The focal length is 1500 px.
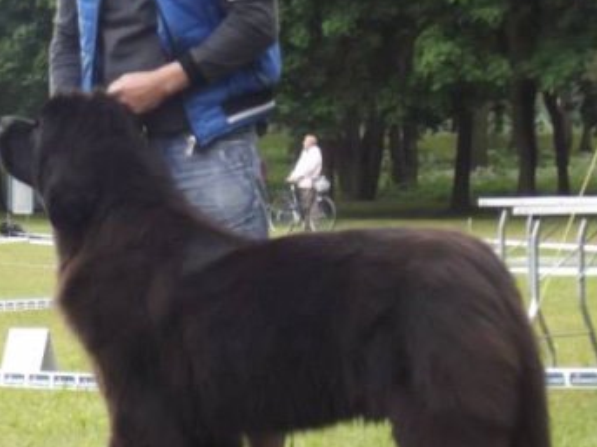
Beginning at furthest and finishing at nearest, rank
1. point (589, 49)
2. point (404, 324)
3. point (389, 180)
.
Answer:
point (389, 180) → point (589, 49) → point (404, 324)

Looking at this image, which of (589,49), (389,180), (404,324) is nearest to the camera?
(404,324)

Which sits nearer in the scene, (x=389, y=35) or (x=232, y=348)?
(x=232, y=348)

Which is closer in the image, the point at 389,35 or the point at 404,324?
the point at 404,324

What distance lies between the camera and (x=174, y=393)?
13.6ft

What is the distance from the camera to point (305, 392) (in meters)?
4.00

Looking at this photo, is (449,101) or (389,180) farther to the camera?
(389,180)

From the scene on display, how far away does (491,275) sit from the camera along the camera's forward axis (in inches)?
155

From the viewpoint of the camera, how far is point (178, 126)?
14.8 ft

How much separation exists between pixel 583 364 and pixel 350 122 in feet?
83.2

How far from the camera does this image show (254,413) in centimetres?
406

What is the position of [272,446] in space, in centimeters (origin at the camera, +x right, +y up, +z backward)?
(-8, -67, -450)

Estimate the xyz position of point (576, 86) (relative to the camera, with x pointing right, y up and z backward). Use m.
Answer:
(5.82, 2.88, -31.92)

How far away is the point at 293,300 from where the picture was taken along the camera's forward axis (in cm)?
397

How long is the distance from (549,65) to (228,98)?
82.8 ft

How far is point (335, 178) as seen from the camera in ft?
124

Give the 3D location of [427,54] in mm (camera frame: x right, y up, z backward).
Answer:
(2484, 3271, -29264)

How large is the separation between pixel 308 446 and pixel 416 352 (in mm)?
2368

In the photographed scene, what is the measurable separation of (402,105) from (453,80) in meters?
2.03

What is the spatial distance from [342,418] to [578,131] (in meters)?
58.2

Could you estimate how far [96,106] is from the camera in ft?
14.1

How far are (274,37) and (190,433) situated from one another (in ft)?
3.94

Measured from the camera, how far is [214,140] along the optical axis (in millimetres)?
4506
